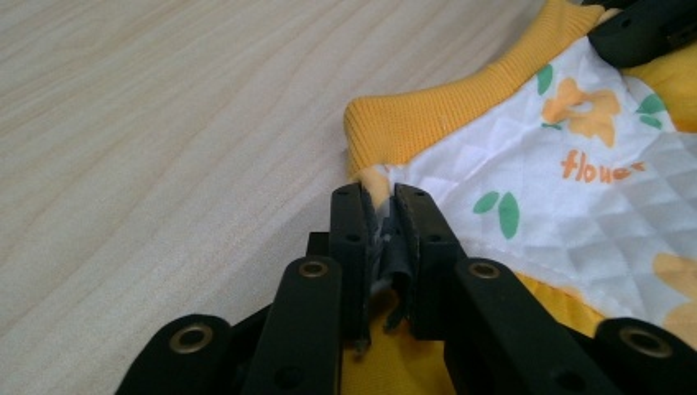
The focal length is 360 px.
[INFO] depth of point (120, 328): 0.100 meters
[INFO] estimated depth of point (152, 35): 0.139 meters
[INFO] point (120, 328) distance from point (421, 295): 0.086 meters
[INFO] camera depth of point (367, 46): 0.144 meters
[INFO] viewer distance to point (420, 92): 0.104 meters
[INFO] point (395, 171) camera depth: 0.098 meters
